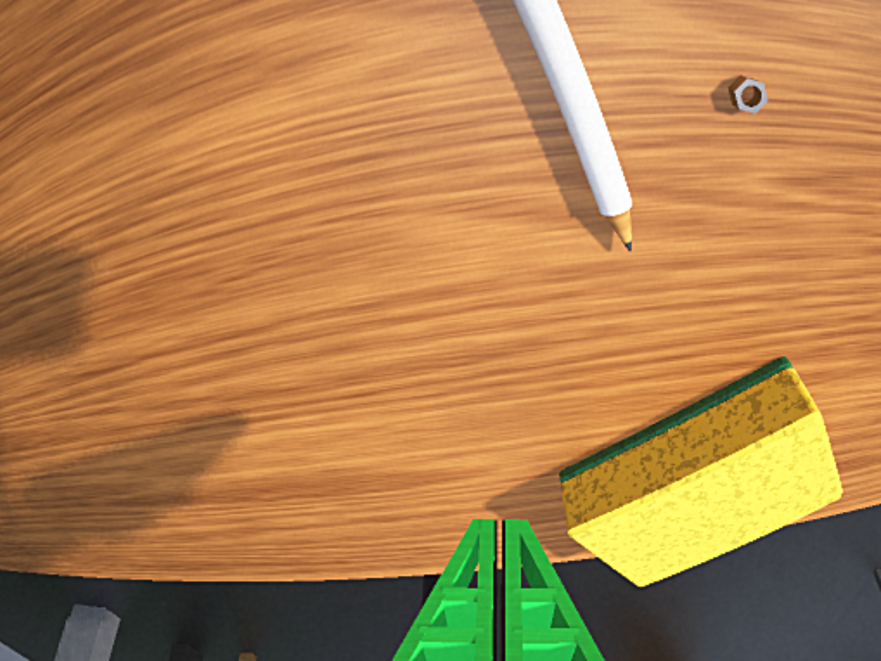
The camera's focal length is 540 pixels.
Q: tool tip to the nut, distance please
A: roughly 13.6 cm
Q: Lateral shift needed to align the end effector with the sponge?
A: Approximately 7.7 cm to the right.
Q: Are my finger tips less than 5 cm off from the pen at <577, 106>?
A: No
